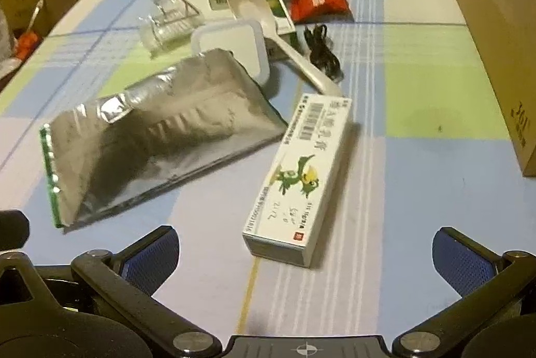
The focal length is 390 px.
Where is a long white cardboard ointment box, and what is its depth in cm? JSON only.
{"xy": [285, 219], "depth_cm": 22.0}
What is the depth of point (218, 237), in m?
0.24
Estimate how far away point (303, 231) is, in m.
0.21
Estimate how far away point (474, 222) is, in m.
0.23
